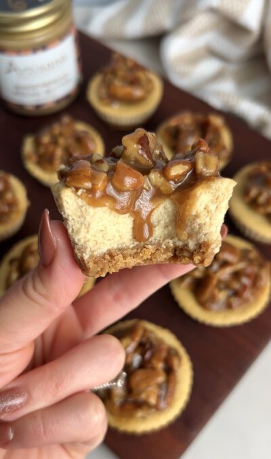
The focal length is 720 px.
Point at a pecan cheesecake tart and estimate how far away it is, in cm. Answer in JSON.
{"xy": [143, 206], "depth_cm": 24.2}
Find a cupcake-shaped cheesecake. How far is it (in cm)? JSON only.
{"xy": [149, 378], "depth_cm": 30.7}
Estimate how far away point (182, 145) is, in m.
0.38
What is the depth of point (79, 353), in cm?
26.8
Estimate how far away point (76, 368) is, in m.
0.27
